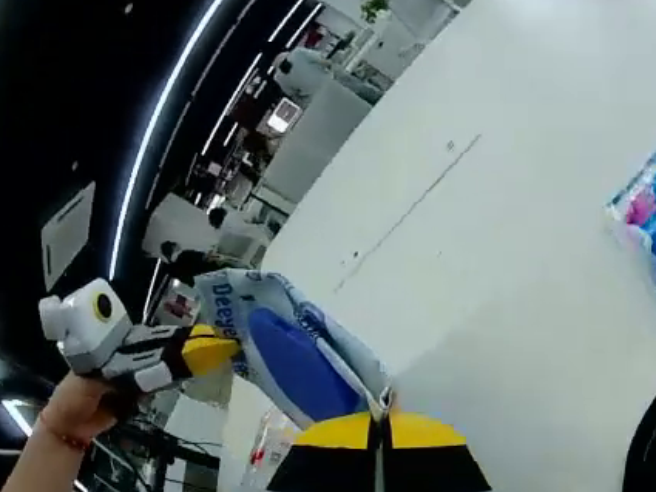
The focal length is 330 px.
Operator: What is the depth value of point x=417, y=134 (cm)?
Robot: About 49.2 cm.
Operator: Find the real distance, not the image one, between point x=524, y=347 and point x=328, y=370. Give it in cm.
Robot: It's about 12.7 cm.
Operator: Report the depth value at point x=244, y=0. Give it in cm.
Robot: Around 390.2 cm.
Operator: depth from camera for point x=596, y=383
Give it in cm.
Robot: I'd estimate 11.4 cm.
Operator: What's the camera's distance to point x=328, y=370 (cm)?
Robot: Depth: 13.4 cm.
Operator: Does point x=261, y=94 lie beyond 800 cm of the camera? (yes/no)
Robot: No
